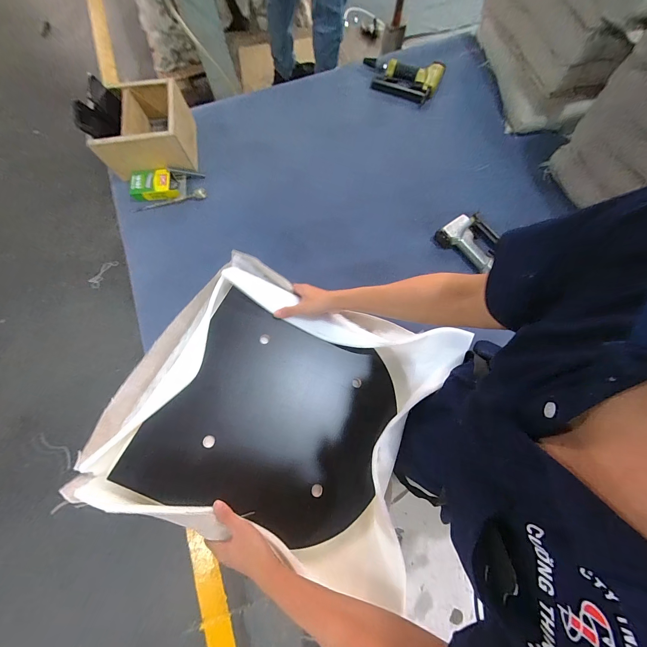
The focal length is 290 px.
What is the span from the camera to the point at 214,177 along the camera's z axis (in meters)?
0.85

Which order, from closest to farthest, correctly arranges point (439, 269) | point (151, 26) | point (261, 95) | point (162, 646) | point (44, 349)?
point (439, 269) < point (261, 95) < point (162, 646) < point (44, 349) < point (151, 26)

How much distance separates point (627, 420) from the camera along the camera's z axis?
0.17 meters

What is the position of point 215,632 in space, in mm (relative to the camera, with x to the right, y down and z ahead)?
(-457, 1317, 1215)

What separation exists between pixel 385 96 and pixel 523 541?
1.11 m

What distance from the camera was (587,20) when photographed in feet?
2.12

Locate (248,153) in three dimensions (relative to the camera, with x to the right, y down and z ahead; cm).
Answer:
(-23.2, -52.7, 88.6)

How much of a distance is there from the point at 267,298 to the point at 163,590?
1.45 meters

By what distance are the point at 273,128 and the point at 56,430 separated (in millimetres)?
1729

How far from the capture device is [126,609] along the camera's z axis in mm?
1180

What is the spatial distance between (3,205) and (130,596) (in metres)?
2.09

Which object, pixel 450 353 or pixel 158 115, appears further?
pixel 158 115

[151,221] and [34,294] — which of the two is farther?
[34,294]

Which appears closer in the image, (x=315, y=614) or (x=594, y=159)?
(x=315, y=614)

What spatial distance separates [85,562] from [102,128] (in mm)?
1642

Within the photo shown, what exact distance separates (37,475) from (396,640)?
178.8cm

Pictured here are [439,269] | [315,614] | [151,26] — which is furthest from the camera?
[151,26]

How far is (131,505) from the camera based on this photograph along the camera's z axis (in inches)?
18.11

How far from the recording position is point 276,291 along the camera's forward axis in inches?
25.72

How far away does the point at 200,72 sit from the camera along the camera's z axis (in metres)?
1.60

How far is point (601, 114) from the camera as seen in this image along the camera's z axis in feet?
2.17

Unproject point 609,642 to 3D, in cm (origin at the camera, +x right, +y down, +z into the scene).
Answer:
(15.5, 17.3, 15.5)

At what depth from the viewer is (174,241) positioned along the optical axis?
2.648 ft
